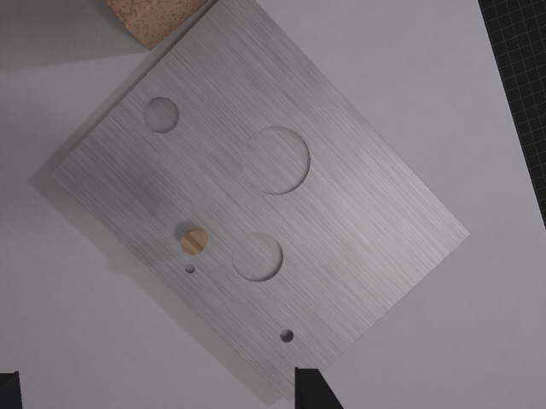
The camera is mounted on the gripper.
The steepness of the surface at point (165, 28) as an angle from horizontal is 90 deg.
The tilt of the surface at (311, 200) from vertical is 90 deg.
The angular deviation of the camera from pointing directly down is 7 deg.
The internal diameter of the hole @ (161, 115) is 2.1 cm.
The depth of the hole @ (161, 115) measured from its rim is 0.8 cm.
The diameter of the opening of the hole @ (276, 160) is 4.1 cm.
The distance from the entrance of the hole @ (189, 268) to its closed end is 0.4 cm.
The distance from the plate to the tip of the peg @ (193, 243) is 1.7 cm.
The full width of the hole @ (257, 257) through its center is 3.1 cm.
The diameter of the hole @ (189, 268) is 0.6 cm.
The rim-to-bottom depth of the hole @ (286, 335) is 0.8 cm.
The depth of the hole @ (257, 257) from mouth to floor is 0.4 cm.
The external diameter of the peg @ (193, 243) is 1.3 cm.
